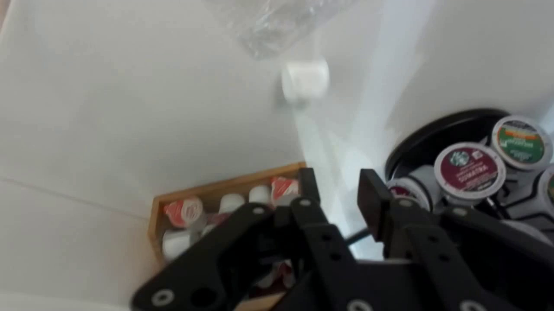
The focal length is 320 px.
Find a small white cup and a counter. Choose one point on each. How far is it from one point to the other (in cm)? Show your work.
Small white cup: at (307, 80), depth ≈ 26.0 cm
Counter: at (108, 108), depth ≈ 25.5 cm
Difference in the image plane ≈ 16.1 cm
Depth difference = 26.0 - 25.5 = 0.5 cm
Total distance = sqrt(difference in the image plane^2 + depth difference^2) = sqrt(16.1^2 + 0.5^2) = 16.1 cm
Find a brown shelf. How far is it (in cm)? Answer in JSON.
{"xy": [233, 182], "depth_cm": 33.4}
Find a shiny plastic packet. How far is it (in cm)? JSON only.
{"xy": [279, 26], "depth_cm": 22.3}
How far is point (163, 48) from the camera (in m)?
0.225
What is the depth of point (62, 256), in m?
0.291
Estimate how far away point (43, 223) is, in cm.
29.8
